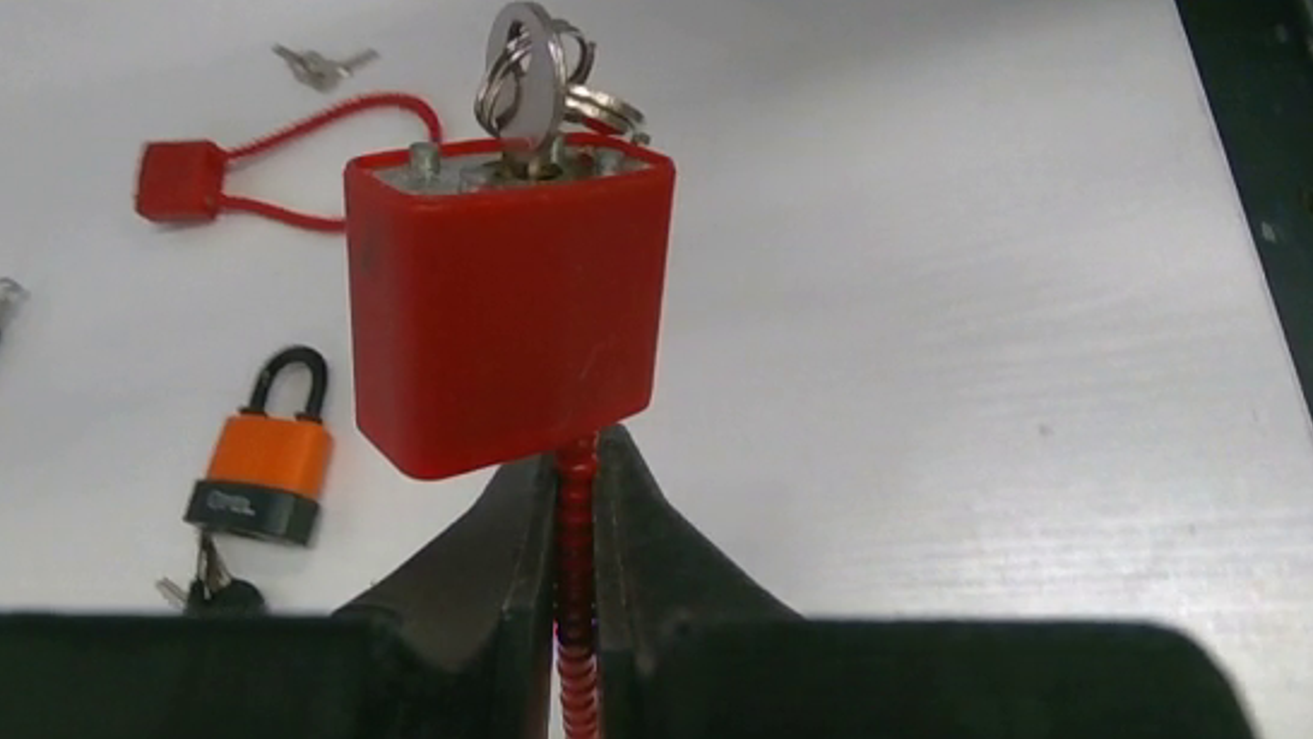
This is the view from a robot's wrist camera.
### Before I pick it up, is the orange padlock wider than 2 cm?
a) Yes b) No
a) Yes

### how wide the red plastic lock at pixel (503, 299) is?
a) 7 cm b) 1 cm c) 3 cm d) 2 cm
c) 3 cm

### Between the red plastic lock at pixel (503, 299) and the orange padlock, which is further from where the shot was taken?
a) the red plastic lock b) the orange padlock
b) the orange padlock

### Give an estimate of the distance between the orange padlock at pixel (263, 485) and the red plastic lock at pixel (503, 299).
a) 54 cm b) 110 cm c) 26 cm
c) 26 cm

